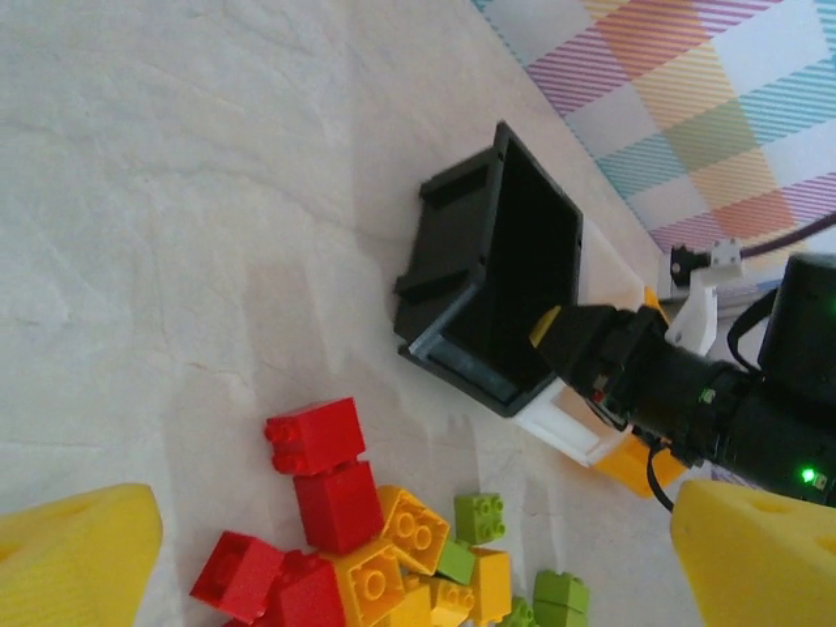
The gripper must shift which way to line up with the red lego at pixel column 315, row 438, left or right?
Answer: left
To get the tool pointing straight at the yellow brick at pixel column 416, row 529, which way do I go and by how much? Measure in inches.
Answer: right: 0.1, down: 6.9
